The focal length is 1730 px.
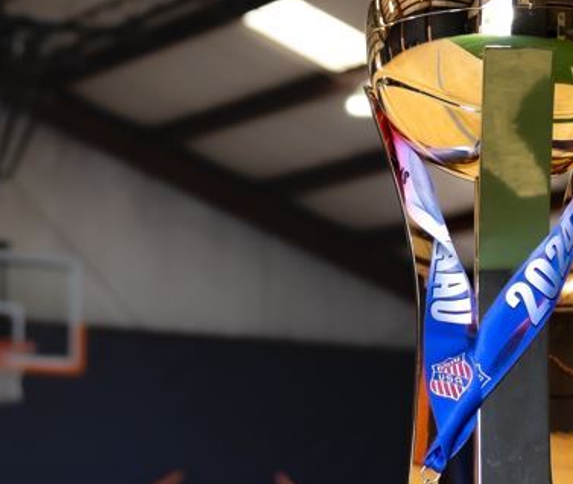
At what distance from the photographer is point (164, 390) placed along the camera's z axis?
18073 mm

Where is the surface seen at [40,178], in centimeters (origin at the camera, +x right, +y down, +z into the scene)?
(-250, -64, 1761)

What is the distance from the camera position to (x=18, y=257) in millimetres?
15249

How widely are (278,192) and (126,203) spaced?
1.66 m

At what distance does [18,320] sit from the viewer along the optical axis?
15.9 meters

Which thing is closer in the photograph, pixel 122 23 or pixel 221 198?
pixel 122 23

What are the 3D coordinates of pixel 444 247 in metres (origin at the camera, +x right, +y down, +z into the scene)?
(0.27, 0.01, 2.94)

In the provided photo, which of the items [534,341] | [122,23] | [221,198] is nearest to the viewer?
[534,341]

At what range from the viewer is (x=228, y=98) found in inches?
662

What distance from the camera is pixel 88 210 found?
1792 centimetres

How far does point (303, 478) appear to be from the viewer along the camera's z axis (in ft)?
60.8

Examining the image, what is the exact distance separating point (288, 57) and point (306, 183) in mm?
2886

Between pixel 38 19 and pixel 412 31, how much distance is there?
13710mm

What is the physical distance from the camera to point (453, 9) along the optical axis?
9.45 ft

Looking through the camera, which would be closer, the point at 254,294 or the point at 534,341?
the point at 534,341

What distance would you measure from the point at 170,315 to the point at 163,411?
3.45 feet

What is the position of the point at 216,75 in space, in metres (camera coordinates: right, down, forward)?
(-0.66, -1.57, 16.39)

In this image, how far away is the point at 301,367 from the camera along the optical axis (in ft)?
61.9

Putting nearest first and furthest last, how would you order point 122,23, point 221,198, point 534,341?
1. point 534,341
2. point 122,23
3. point 221,198

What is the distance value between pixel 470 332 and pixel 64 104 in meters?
15.3

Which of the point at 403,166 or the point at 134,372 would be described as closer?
the point at 403,166

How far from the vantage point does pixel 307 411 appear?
18788 mm

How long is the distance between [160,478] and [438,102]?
15223 mm
